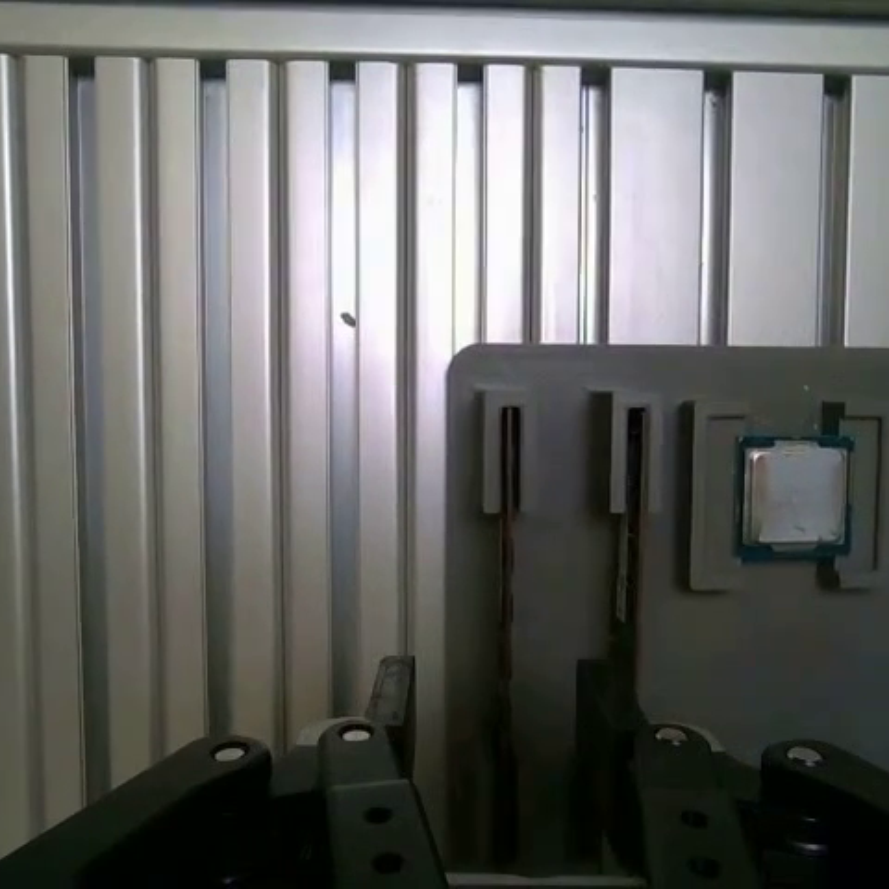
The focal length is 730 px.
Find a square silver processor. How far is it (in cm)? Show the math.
Position in the image: (797, 480)
Endpoints: (794, 441), (794, 547)
Apparent span = 547 - 441 = 106 px
Physical span ≈ 3.2 cm
Depth = focal length · physical span / apparent span = 730 · 3.2 / 106 = 22.0 cm
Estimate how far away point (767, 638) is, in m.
0.237
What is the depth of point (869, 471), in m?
0.225
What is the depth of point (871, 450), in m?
0.225
